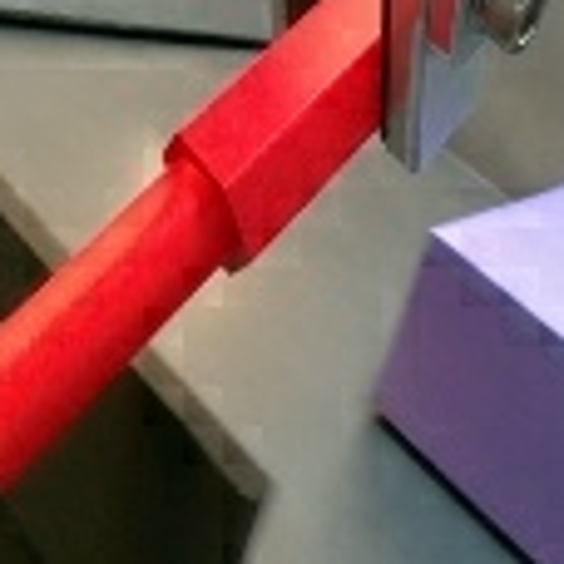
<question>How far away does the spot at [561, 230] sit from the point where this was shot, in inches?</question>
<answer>11.6 in</answer>
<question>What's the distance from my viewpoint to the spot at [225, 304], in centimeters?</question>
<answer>27.1 cm</answer>
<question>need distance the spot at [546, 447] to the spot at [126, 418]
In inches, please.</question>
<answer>5.3 in</answer>
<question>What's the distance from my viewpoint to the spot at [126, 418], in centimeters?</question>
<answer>13.9 cm</answer>
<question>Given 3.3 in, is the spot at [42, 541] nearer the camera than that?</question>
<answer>nope</answer>
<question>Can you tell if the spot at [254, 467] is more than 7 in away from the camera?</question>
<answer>nope</answer>
